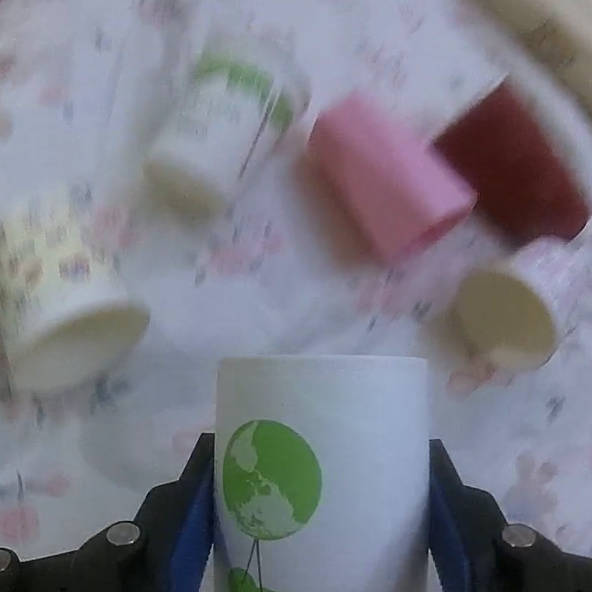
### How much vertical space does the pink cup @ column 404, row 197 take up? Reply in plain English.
I'd say 5.5 cm.

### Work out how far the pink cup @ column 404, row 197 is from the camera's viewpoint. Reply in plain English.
Depth: 22.5 cm.

